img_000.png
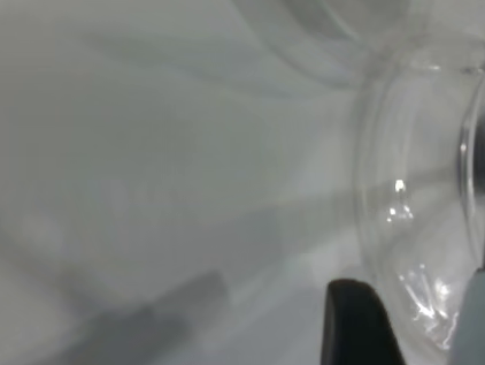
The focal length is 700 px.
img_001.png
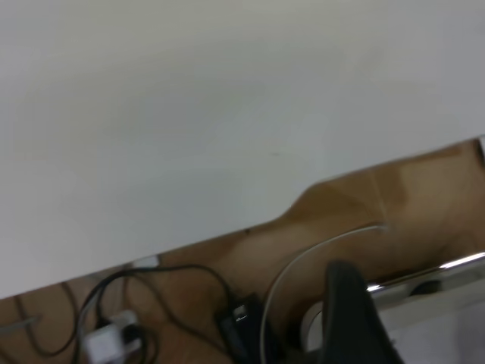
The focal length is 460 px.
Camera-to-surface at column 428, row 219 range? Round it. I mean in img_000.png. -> 20cm.
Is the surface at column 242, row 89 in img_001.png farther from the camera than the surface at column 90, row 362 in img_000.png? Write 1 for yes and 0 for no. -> 1
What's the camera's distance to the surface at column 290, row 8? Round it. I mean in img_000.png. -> 17cm.
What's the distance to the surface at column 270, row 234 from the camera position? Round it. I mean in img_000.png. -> 16cm.
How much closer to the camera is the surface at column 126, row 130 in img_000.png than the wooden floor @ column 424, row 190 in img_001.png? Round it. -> 121cm.
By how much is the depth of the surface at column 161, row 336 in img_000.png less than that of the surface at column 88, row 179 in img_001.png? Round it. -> 31cm.
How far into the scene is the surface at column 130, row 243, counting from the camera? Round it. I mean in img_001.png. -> 44cm.
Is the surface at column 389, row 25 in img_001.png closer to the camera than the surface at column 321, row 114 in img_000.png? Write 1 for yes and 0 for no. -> 0
